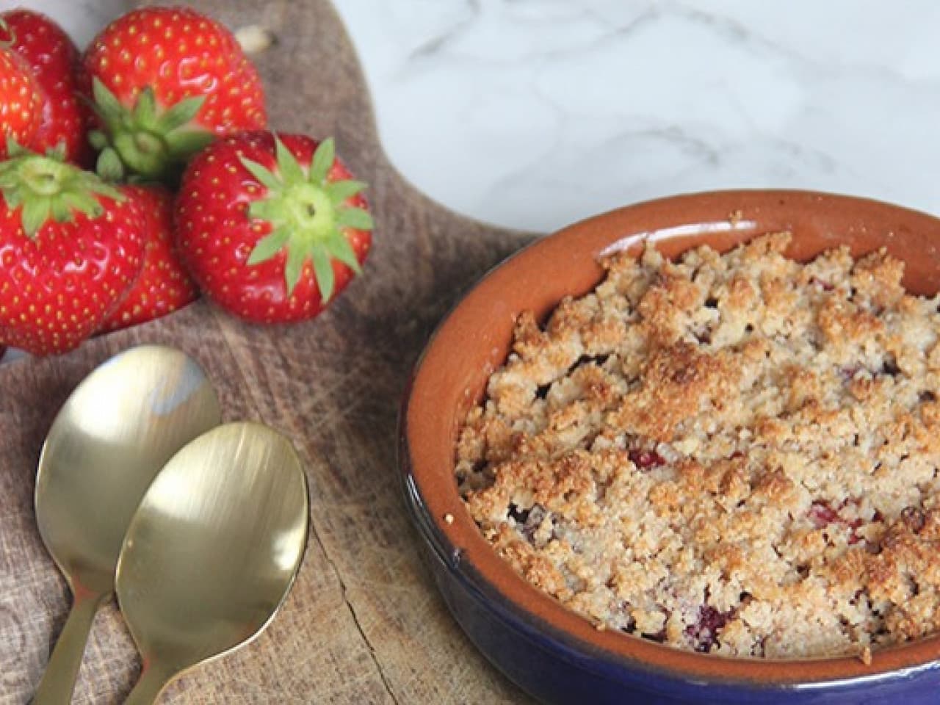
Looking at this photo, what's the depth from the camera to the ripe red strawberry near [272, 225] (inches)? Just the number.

17.1

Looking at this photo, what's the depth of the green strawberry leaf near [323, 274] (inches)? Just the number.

17.4

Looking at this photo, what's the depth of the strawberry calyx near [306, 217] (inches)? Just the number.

17.2

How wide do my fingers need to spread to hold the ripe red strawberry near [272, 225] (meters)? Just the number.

0.038

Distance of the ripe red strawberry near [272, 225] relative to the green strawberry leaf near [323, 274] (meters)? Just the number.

0.015

